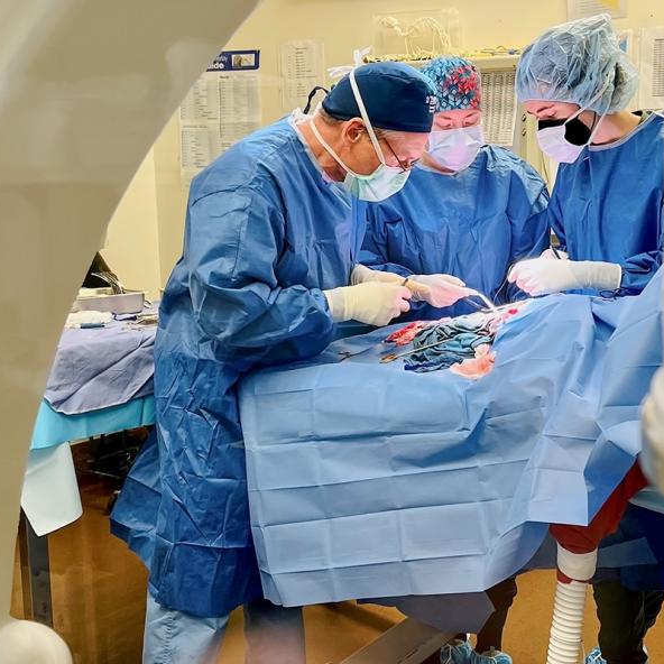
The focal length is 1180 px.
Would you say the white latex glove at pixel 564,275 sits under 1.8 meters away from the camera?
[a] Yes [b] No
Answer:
[b] No
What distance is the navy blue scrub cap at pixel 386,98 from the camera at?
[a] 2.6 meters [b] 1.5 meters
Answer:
[a] 2.6 meters
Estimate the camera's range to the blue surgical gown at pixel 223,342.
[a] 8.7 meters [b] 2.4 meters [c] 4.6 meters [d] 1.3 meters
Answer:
[b] 2.4 meters
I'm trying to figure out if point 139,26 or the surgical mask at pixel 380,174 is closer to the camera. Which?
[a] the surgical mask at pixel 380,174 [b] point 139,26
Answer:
[b] point 139,26
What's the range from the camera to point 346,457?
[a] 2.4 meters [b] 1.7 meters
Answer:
[a] 2.4 meters
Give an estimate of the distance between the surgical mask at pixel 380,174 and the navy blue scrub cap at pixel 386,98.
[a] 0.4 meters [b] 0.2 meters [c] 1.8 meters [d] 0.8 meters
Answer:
[b] 0.2 meters
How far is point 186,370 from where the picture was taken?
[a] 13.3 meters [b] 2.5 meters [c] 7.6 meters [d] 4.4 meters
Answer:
[b] 2.5 meters
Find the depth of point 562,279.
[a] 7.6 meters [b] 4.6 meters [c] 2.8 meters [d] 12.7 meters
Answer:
[c] 2.8 meters
